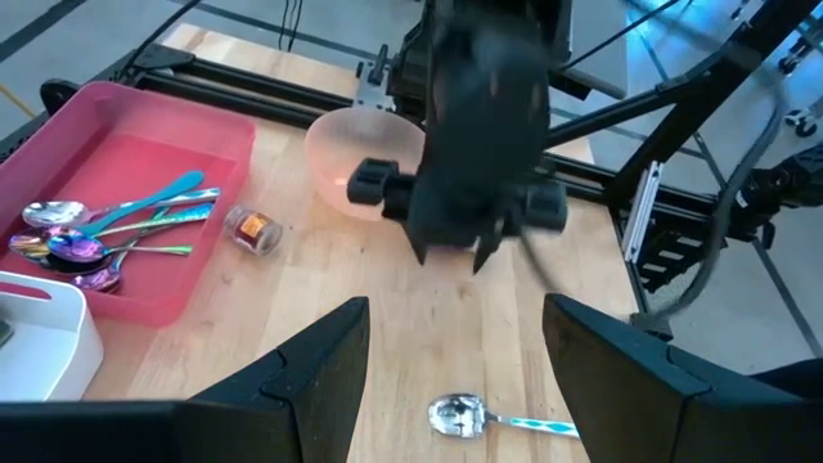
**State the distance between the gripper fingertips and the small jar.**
374 mm

